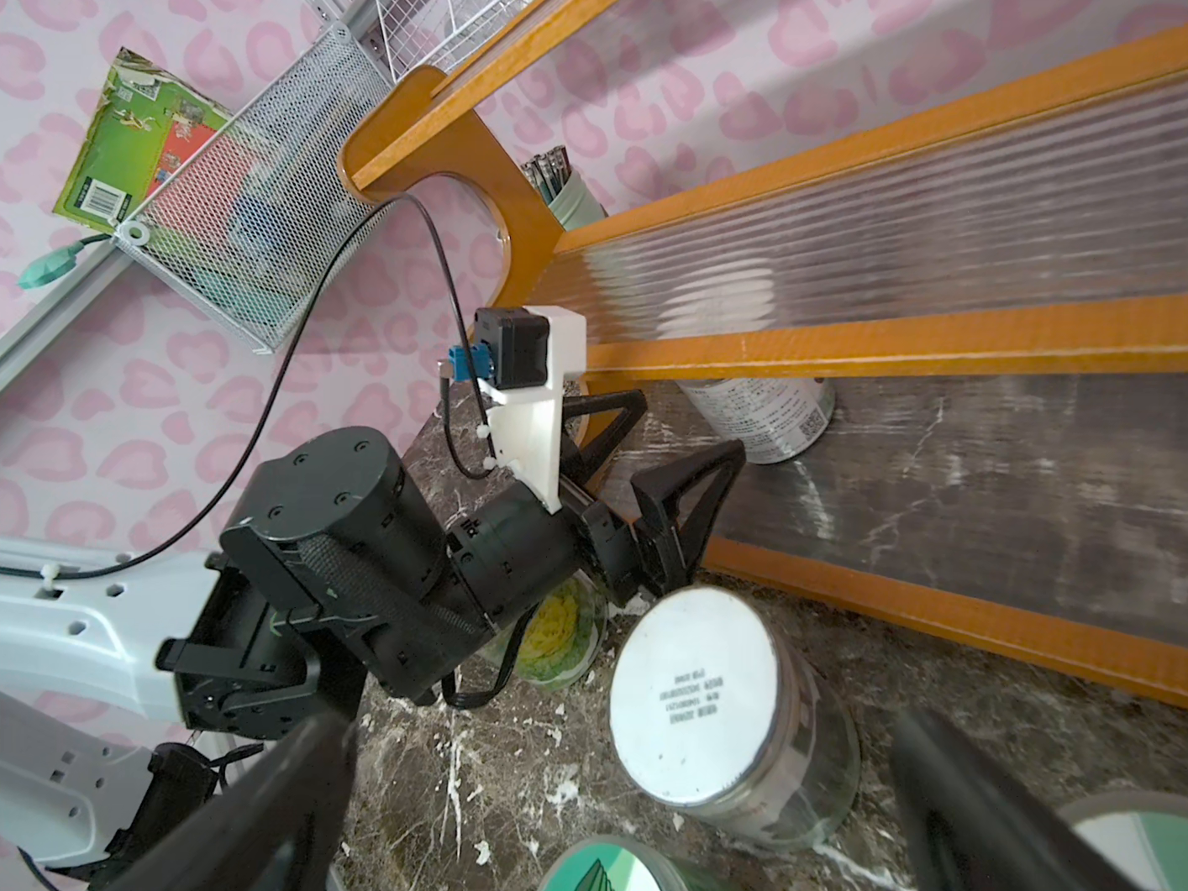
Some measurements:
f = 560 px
Question: Looking at the plain-lid jar at x=733, y=729, how wide is it (inches)? Number only.
Answer: 3.1

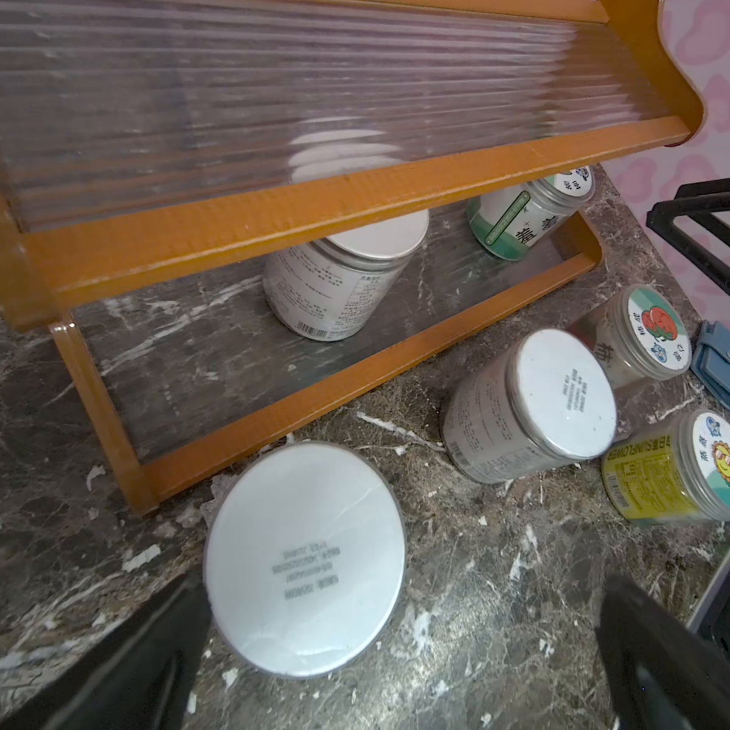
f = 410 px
Question: Looking at the white-lidded jar at x=529, y=417, how wide is it (inches)? Number only.
Answer: 3.1

